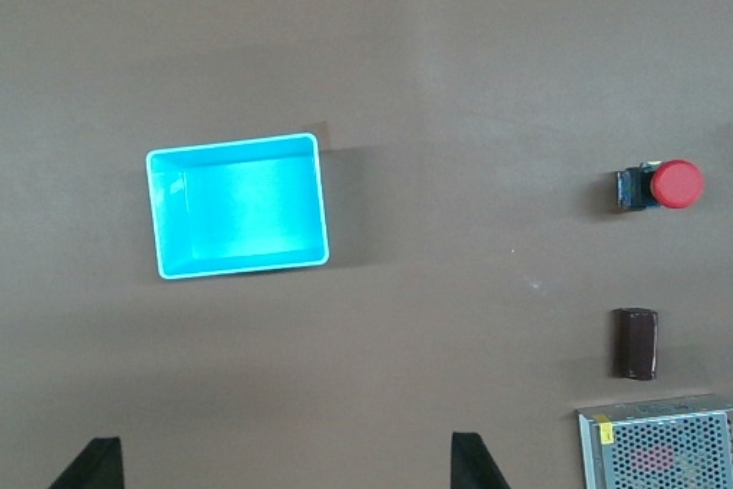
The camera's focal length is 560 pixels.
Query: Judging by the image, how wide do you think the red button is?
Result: 4.0cm
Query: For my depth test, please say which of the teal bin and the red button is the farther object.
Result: the teal bin
